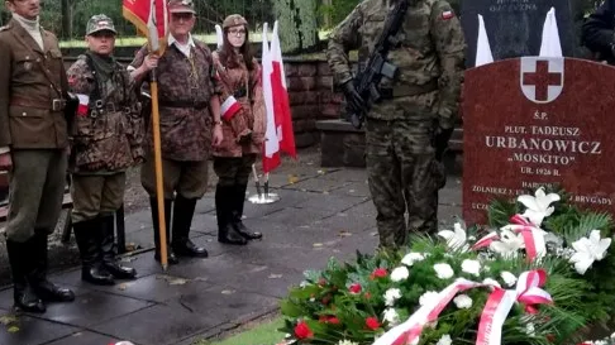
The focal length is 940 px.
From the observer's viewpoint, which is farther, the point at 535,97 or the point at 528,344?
the point at 535,97

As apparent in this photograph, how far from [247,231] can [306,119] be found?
17.6 ft

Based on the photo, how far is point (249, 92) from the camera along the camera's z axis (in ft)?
23.8

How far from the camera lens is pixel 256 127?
7132 millimetres

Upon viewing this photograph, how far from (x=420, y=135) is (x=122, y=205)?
2.06m

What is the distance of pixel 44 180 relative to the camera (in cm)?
547

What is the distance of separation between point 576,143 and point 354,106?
160cm

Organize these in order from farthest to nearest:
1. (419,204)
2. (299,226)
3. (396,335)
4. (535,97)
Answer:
(299,226), (419,204), (535,97), (396,335)

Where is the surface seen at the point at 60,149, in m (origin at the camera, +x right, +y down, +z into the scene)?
(-1.46, -0.13, 5.54)

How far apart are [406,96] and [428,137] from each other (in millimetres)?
281

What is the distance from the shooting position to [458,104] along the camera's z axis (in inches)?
226

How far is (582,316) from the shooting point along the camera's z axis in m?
3.76

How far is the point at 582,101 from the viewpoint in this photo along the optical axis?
471cm

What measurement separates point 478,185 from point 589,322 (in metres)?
1.31

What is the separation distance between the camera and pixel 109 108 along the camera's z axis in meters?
5.89

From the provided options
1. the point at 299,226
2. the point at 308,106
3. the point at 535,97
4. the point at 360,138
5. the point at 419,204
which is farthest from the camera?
the point at 308,106

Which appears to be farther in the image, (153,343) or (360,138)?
(360,138)

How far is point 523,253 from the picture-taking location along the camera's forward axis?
165 inches

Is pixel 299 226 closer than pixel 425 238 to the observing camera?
No

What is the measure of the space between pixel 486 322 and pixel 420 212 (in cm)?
265

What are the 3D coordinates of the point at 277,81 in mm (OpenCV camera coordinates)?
(-285, -874, 9021)

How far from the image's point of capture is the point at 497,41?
8.77m

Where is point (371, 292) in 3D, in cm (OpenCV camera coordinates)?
(24, 44, 348)
